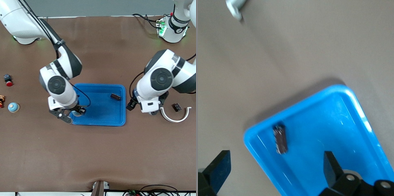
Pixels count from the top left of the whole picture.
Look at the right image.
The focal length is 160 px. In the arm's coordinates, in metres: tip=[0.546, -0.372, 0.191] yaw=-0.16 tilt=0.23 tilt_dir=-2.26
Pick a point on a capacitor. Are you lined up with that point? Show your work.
Capacitor: at (281, 139)
Going straight down, the gripper lands at: (290, 107)
Offset right in the image ≈ -0.024 m
Offset up in the image ≈ -0.076 m
Image right, in the arm's axes = (cos(yaw), sin(yaw)) = (cos(-0.16), sin(-0.16)) = (0.987, -0.159)
Image up, in the arm's axes = (-sin(yaw), cos(yaw)) = (0.159, 0.987)
Move = offset right × image right + offset up × image up = -0.024 × (0.987, -0.159) + (-0.076) × (0.159, 0.987) = (-0.036, -0.071) m
Goal = tip + move = (0.546, -0.372) + (-0.036, -0.071) = (0.510, -0.443) m
Distance to move = √((-0.036)² + (-0.071)²) = 0.080 m
Lined up (within 0.02 m)? 0.080 ≥ 0.02, so no
